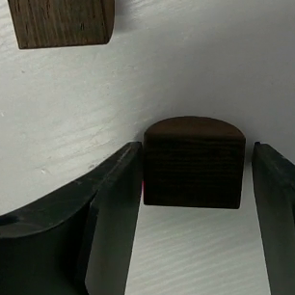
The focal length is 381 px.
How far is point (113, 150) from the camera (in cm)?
15.1
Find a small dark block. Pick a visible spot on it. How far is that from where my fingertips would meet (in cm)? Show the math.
Where the fingertips would meet: pixel (196, 152), depth ≈ 14.9 cm
Small dark block: pixel (193, 163), depth ≈ 13.2 cm
Forward = object depth − fingertip depth = 13.2 − 14.9 = -1.7 cm
Right of the fingertips ≈ -0.1 cm
Down from the fingertips ≈ 0.2 cm
Total distance = √(forward² + right² + down²) = √((-1.7)² + (-0.1)² + 0.2²) = 1.7 cm
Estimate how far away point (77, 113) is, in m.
0.15
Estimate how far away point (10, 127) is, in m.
0.15
